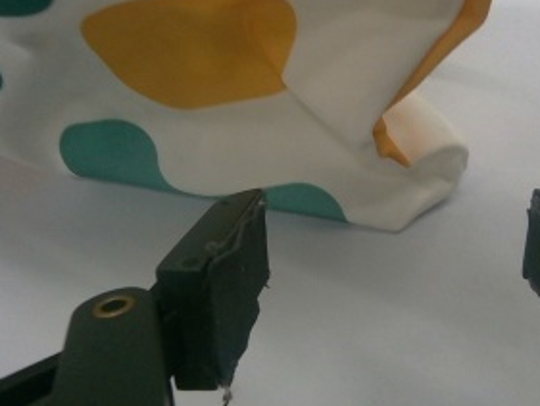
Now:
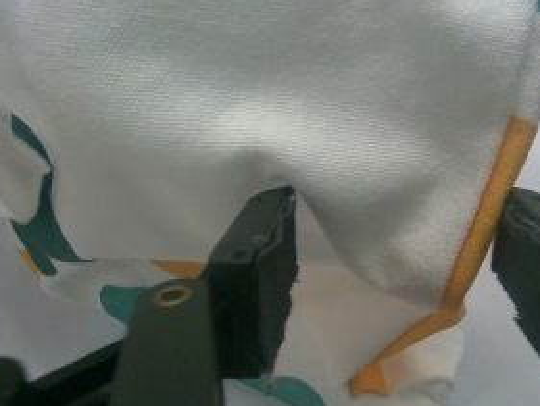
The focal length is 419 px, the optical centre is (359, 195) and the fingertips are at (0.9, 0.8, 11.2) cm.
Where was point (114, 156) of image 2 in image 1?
out of view
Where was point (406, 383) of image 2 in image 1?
[421, 153]
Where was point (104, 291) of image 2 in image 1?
[66, 137]
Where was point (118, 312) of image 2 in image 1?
[88, 166]
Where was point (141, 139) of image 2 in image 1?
out of view
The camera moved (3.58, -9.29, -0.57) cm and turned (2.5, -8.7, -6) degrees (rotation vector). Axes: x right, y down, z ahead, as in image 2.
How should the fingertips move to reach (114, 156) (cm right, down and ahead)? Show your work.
Same point in image 1: out of view, so can't triangulate
Depth ≈ 11.4 cm
Right of the camera = (x − centre x) × depth ÷ focal length = (114 − 359) × 11.4 ÷ 419 = -6.7 cm
Down from the camera = (y − centre y) × depth ÷ focal length = (156 − 195) × 11.4 ÷ 419 = -1.1 cm
From the fingertips = (right, down, depth) − fingertips = (-6.7, -1.1, 11.4) − (0.9, 0.8, 11.2) = (-7.6, -1.9, 0.2) cm
Between the fingers? no
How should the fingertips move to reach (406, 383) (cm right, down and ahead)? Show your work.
Same point in image 1: (421, 153)
Lens distortion: small
Corrected for the turn = (421, 153) rotated by (-2.5, 8.7, 6) degrees = (491, 181)
Parallax in y = 181 − 383 = -202 px
Pixels from centre = 181 − 195 = -14 px
Depth = (focal length × move down − pixels from centre × move ahead) ÷ parallax = (419 × (-9.29) − (-14) × (-0.57)) ÷ (-202) = (-3892.51 − 7.98) ÷ (-202) = -3900.49 ÷ (-202) = 19.3 cm
Right of the camera = (x − centre x) × depth ÷ focal length = (406 − 359) × 19.3 ÷ 419 = 2.2 cm
Down from the camera = (y − centre y) × depth ÷ focal length = (383 − 195) × 19.3 ÷ 419 = 8.7 cm
From the fingertips = (right, down, depth) − fingertips = (2.2, 8.7, 19.3) − (0.9, 0.8, 11.2) = (1.3, 7.9, 8.1) cm
Between the fingers? no
